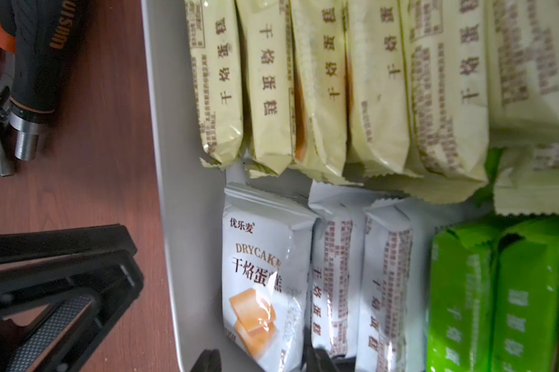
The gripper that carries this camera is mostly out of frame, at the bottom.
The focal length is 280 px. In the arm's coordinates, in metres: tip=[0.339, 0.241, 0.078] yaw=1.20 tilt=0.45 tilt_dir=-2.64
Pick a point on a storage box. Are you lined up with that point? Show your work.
Storage box: at (176, 239)
Where the gripper would land: (291, 325)
Gap right in the picture ≈ -0.050 m
Gap up in the picture ≈ 0.033 m
Picture right, in the arm's axes = (cos(yaw), sin(yaw)) = (cos(1.20), sin(1.20)) = (0.362, 0.932)
Picture up, in the arm's axes = (-sin(yaw), cos(yaw)) = (-0.932, 0.362)
Move = gap right * picture right + gap up * picture up = -0.050 * (0.362, 0.932) + 0.033 * (-0.932, 0.362) = (-0.049, -0.035) m
Goal = tip + move = (0.339, 0.241) + (-0.049, -0.035) = (0.290, 0.206) m
Length of the move = sqrt((-0.049)^2 + (-0.035)^2) = 0.060 m
Lined up (within 0.02 m)? 0.060 >= 0.02, so no
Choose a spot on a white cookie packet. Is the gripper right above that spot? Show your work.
White cookie packet: at (265, 284)
Where the gripper would land: (291, 325)
Gap right in the picture ≈ -0.013 m
Gap up in the picture ≈ 0.014 m
Picture right, in the arm's axes = (cos(yaw), sin(yaw)) = (cos(1.20), sin(1.20)) = (0.362, 0.932)
Picture up, in the arm's axes = (-sin(yaw), cos(yaw)) = (-0.932, 0.362)
Move = gap right * picture right + gap up * picture up = -0.013 * (0.362, 0.932) + 0.014 * (-0.932, 0.362) = (-0.018, -0.007) m
Goal = tip + move = (0.339, 0.241) + (-0.018, -0.007) = (0.321, 0.234) m
Length of the move = sqrt((-0.018)^2 + (-0.007)^2) = 0.019 m
Lined up (within 0.02 m)? 0.019 < 0.02, so yes
